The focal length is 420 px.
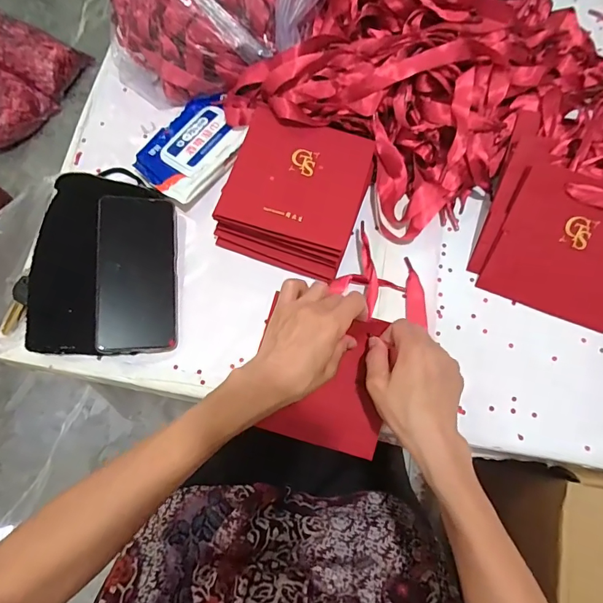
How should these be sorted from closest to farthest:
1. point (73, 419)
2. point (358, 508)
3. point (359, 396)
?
1. point (359, 396)
2. point (358, 508)
3. point (73, 419)

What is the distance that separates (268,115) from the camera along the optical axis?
1.507 feet

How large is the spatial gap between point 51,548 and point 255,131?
407mm

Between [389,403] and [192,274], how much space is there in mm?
259

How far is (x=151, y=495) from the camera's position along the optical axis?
30.9 centimetres

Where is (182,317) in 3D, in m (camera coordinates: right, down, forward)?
(-0.129, 0.018, 0.452)

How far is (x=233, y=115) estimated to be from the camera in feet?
1.604

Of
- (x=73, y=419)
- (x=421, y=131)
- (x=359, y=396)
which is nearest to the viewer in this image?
(x=359, y=396)

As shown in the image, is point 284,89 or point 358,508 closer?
point 284,89

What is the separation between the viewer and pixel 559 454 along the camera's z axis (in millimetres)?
414

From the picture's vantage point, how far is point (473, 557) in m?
0.318

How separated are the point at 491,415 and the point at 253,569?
0.289m

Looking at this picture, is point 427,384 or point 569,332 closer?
point 427,384

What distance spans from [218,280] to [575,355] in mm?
394

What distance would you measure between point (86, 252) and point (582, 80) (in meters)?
0.603

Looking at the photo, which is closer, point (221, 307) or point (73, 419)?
point (221, 307)

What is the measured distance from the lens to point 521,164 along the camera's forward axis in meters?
0.437

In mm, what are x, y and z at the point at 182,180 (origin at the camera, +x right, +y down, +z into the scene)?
(-136, -138, 480)

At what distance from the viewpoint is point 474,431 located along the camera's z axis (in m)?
0.420

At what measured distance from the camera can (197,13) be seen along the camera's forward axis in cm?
45.2

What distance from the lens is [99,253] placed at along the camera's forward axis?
42.6 centimetres

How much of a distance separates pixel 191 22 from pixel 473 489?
1.750 feet

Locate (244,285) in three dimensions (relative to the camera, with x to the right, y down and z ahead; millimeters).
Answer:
(-67, -18, 489)
